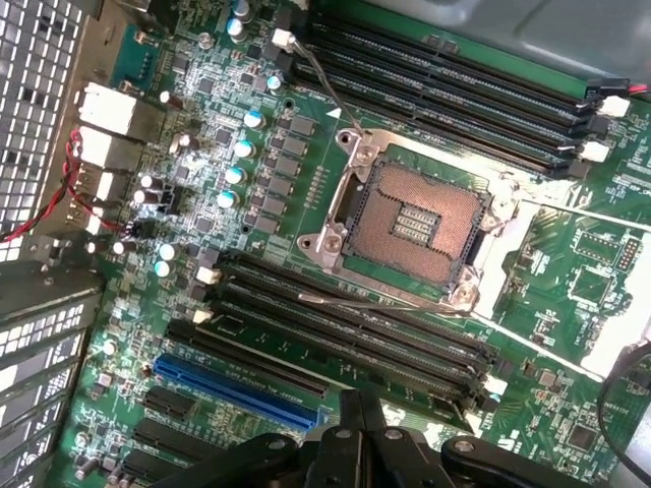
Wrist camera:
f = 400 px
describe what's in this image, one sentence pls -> A wrist or gripper camera looks down at a green computer motherboard in a metal case, with a CPU socket, black memory slots and a blue expansion slot, and black gripper parts at the bottom edge.
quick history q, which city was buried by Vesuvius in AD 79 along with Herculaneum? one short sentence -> Pompeii was buried along with Herculaneum.
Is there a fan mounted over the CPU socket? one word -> No
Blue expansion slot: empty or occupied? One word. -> Empty
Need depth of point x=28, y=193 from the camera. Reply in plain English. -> From where the picture was taken, point x=28, y=193 is about 172 mm away.
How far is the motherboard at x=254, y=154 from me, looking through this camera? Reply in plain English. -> The range from the camera to the motherboard at x=254, y=154 is 203 mm.
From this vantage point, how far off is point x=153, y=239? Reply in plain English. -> The camera is separated from point x=153, y=239 by 213 mm.
